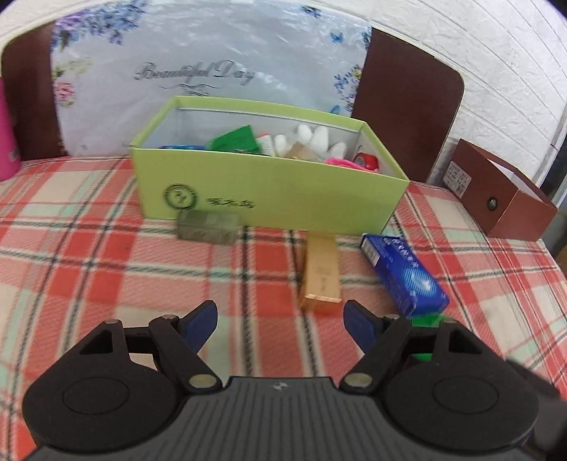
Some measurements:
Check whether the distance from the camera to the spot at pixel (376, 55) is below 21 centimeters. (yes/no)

no

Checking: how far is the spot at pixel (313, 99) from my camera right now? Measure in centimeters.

Roughly 34.4 centimeters from the viewpoint.

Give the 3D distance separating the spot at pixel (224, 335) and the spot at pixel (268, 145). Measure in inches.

Close to 8.8 inches.

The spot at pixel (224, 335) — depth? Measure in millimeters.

I'd say 191 millimeters.

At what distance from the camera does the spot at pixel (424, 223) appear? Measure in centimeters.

Depth: 34.8 centimeters.

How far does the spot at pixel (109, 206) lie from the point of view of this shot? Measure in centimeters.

Somewhere near 26.1 centimeters.

